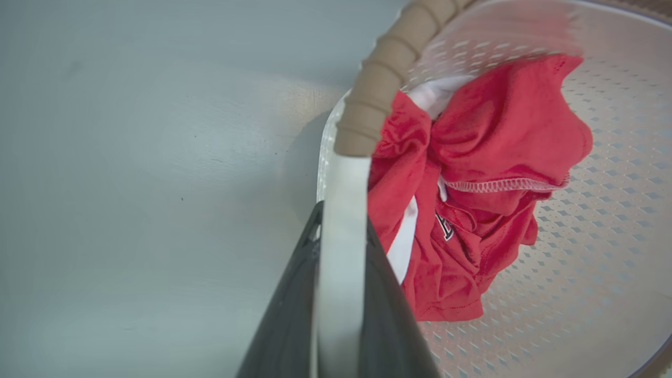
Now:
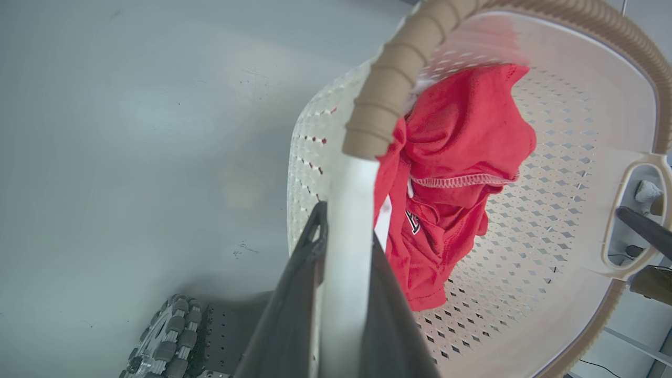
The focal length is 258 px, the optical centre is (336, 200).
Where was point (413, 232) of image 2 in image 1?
moved
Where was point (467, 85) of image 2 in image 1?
moved
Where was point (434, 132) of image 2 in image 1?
moved
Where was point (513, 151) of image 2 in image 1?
moved
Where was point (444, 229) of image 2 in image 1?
moved
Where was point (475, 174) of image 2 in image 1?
moved
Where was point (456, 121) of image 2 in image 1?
moved
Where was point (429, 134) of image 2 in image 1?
moved
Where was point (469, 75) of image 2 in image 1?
moved
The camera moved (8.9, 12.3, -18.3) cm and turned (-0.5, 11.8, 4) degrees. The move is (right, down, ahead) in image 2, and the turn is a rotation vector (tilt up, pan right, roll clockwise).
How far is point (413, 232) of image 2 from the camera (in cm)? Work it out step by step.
Same point in image 1: it moved, so can't triangulate
Estimated depth ~ 18.0 cm
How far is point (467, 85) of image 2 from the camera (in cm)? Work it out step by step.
Same point in image 1: it moved, so can't triangulate
Estimated depth ~ 14.3 cm
